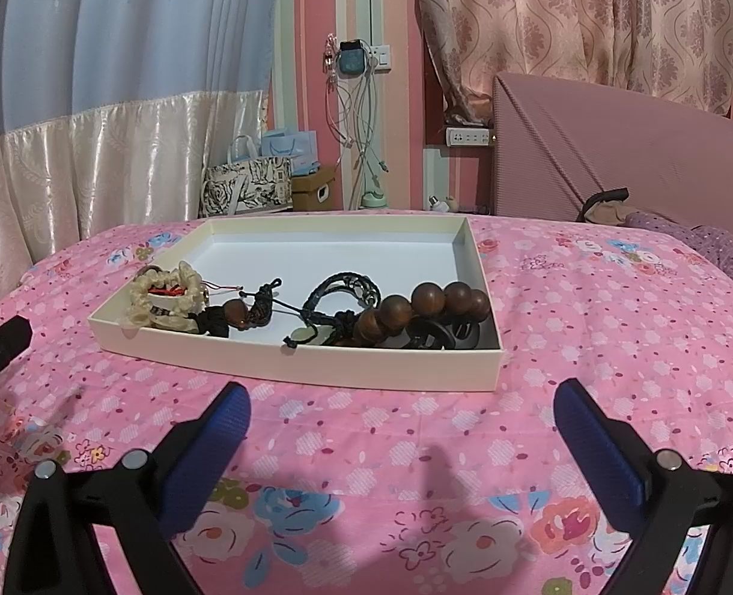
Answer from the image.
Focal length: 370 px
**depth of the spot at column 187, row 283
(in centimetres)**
It's 28.2 centimetres away.

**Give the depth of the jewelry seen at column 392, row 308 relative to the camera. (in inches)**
Maybe 8.3 inches.

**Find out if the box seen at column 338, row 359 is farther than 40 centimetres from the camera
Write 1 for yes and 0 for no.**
0

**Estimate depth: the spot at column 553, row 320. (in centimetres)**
About 26.9 centimetres from the camera.

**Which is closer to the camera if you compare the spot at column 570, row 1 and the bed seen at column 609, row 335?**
Going with the bed seen at column 609, row 335.

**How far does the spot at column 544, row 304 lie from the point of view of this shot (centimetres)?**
Maybe 29.0 centimetres.

